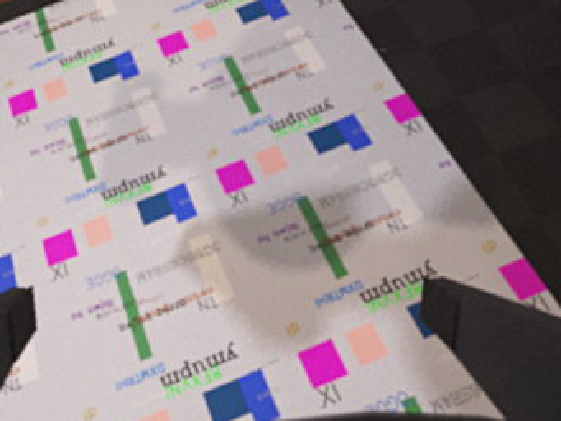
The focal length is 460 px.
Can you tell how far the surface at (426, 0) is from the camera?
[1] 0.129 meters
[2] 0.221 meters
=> [2] 0.221 meters
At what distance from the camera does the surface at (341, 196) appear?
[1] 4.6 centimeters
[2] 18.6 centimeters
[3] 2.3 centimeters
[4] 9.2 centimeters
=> [2] 18.6 centimeters
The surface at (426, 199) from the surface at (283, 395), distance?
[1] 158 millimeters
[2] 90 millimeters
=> [2] 90 millimeters
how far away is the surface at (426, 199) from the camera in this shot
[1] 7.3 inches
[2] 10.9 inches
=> [1] 7.3 inches
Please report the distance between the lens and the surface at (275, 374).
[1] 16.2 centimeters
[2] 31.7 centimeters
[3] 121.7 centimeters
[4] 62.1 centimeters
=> [1] 16.2 centimeters
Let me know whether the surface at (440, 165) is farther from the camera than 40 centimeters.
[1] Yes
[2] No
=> [2] No
